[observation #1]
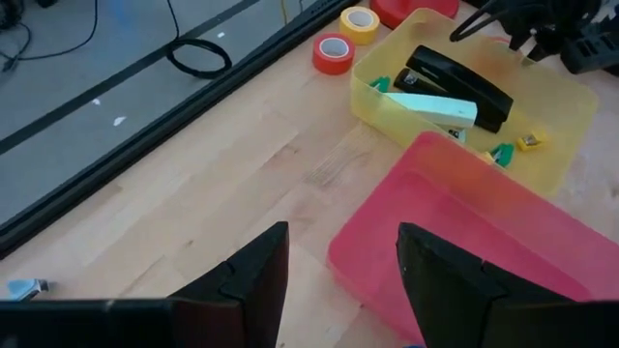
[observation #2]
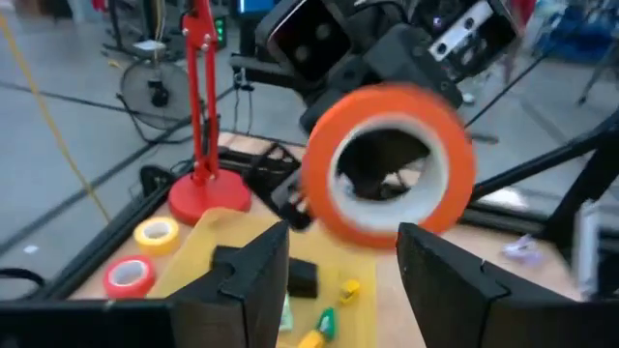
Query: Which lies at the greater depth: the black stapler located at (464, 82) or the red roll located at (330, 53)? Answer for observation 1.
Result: The red roll.
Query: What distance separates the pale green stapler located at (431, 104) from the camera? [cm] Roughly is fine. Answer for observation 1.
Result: 37 cm.
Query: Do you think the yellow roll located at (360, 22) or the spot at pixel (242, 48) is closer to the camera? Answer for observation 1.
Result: The yellow roll located at (360, 22).
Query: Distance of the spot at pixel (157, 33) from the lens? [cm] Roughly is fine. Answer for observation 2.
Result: 436 cm.
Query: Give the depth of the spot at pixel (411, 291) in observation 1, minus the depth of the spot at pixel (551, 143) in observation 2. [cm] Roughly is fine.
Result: -304 cm.
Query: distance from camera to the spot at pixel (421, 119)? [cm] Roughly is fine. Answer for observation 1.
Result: 35 cm.
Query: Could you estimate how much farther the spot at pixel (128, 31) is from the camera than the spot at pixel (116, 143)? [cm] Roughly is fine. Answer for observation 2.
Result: 214 cm.
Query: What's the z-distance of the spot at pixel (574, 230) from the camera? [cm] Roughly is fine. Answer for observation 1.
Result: 30 cm.
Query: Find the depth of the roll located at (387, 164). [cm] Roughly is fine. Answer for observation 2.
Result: 15 cm.
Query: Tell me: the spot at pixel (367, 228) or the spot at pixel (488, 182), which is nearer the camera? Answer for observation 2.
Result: The spot at pixel (367, 228).
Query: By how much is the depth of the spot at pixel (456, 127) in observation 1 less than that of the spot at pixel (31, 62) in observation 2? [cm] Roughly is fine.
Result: 322 cm.
